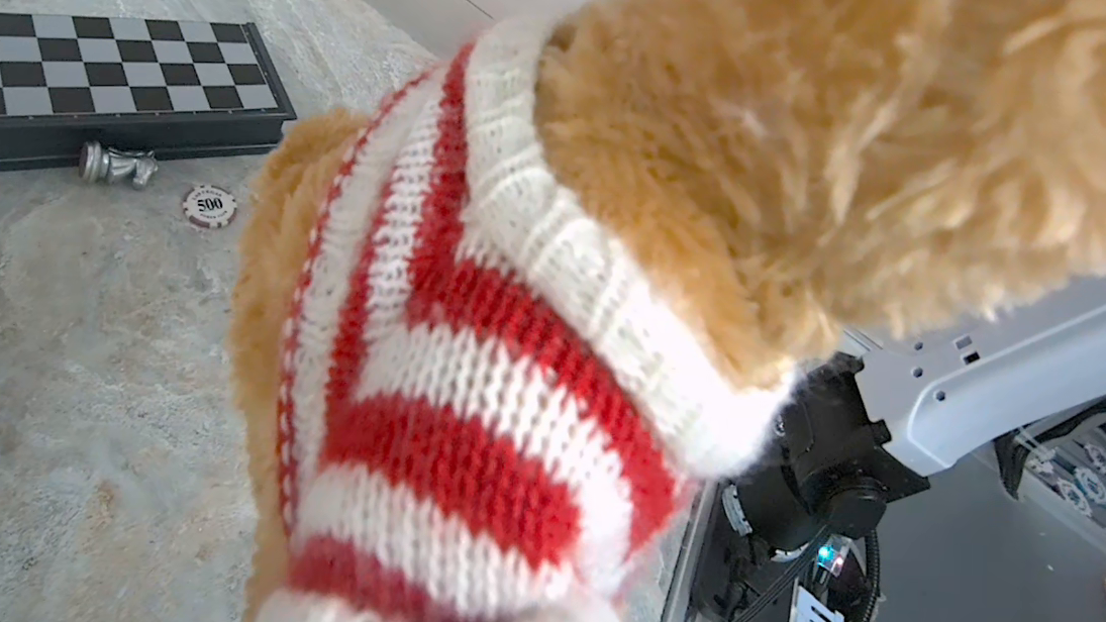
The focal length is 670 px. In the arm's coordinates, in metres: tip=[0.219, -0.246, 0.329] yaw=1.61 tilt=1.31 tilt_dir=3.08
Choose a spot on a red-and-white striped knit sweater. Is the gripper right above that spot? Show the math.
Red-and-white striped knit sweater: pixel (505, 404)
Spot straight below the gripper: (461, 611)
Gap right in the picture ~ -0.007 m (measured in the arm's xy plane; from this camera angle, the point appears right of the landing spot)
Gap up in the picture ~ 0.010 m
Picture right, in the arm's axes = (cos(yaw), sin(yaw)) = (cos(1.61), sin(1.61)) = (-0.039, 0.999)
Picture up, in the arm's axes = (-sin(yaw), cos(yaw)) = (-0.999, -0.039)
Move = gap right * picture right + gap up * picture up = -0.007 * (-0.039, 0.999) + 0.010 * (-0.999, -0.039) = (-0.010, -0.007) m
New position = tip + move = (0.219, -0.246) + (-0.010, -0.007) = (0.209, -0.253) m
Length of the move = sqrt((-0.010)**2 + (-0.007)**2) = 0.012 m
Lined up (within 0.02 m)? 0.012 < 0.02, so yes
